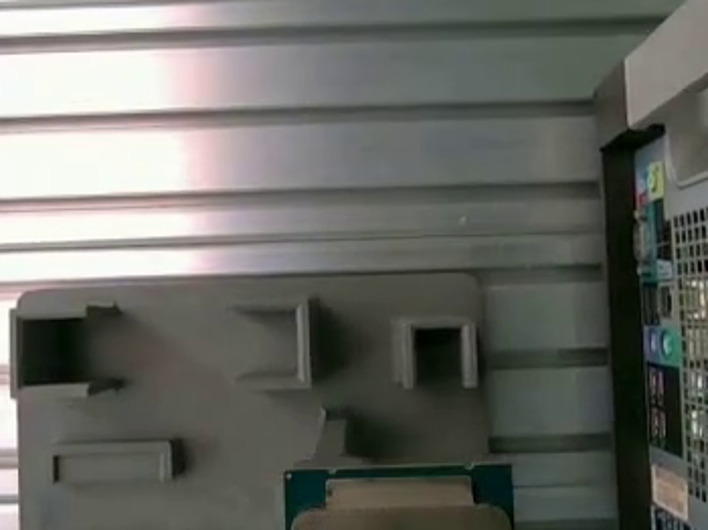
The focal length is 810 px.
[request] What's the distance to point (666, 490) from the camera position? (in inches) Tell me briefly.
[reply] The distance from the camera to point (666, 490) is 13.3 in.
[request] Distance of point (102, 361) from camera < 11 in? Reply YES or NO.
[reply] NO
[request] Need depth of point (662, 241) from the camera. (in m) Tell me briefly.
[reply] Point (662, 241) appears at a camera distance of 0.334 m.
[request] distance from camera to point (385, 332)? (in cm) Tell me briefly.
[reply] The camera is separated from point (385, 332) by 37.3 cm.
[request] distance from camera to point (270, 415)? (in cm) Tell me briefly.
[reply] Seen from the camera, point (270, 415) lies at a depth of 37.1 cm.
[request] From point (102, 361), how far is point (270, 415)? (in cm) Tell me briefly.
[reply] Point (102, 361) and point (270, 415) are 8.2 cm apart.
